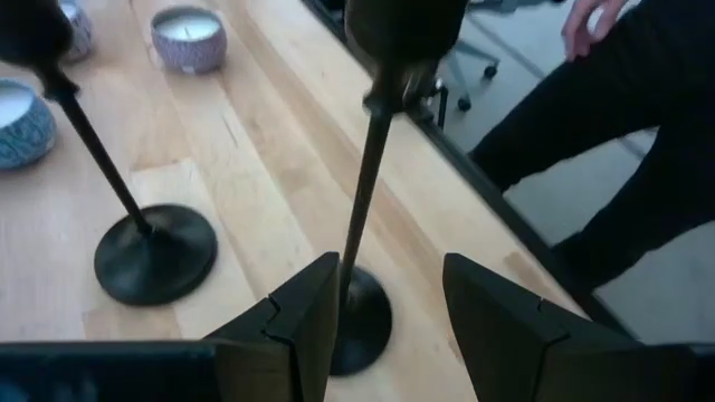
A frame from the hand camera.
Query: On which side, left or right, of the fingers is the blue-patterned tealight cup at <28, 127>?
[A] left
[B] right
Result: [A]
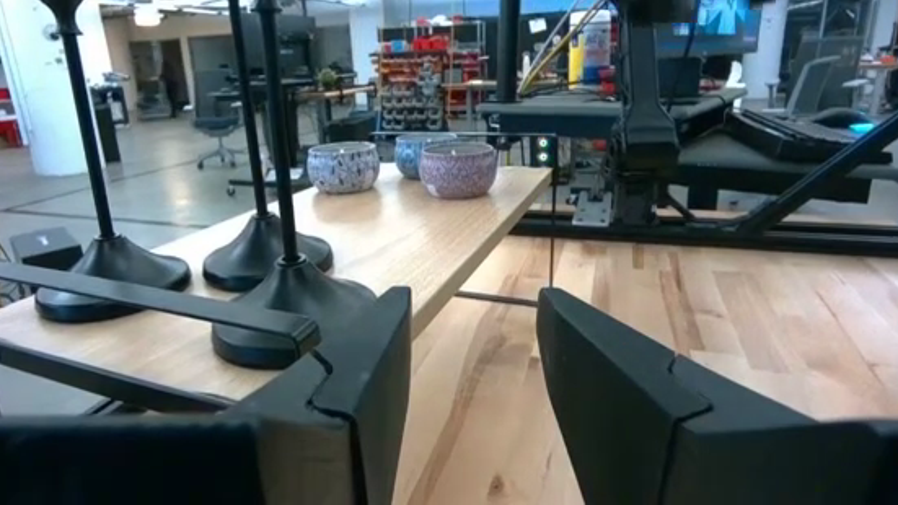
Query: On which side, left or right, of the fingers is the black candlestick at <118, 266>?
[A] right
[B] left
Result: [B]
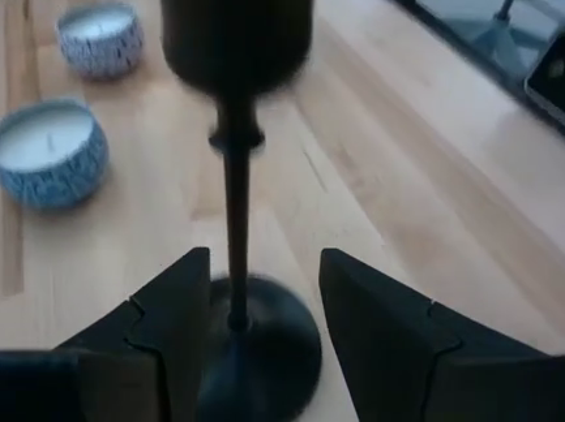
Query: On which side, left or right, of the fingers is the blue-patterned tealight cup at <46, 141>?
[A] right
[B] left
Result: [B]
